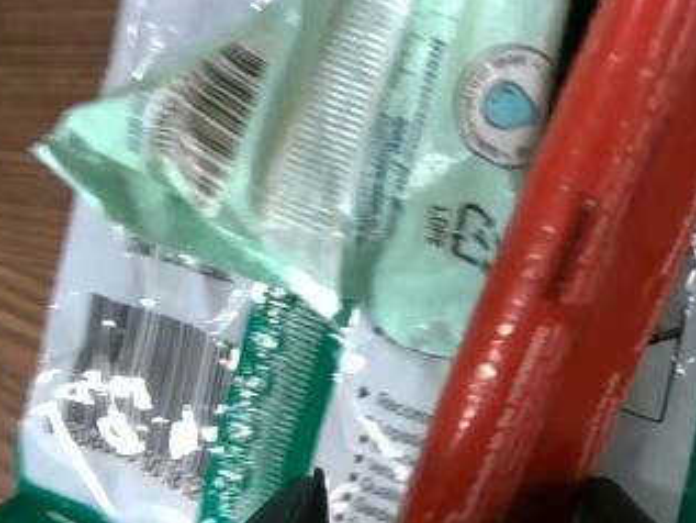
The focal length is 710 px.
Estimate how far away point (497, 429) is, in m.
0.08
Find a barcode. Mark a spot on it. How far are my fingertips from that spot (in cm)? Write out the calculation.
Where the fingertips would meet: at (450, 511), depth ≈ 9.5 cm
Barcode: at (154, 368), depth ≈ 13.7 cm
Ahead = object depth − fingertip depth = 13.7 − 9.5 = 4.2 cm
Right of the fingertips ≈ -5.7 cm
Down from the fingertips ≈ -1.2 cm
Total distance = √(ahead² + right² + down²) = √(4.2² + (-5.7)² + (-1.2)²) = 7.2 cm
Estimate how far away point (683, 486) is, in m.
0.09
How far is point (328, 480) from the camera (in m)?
0.12
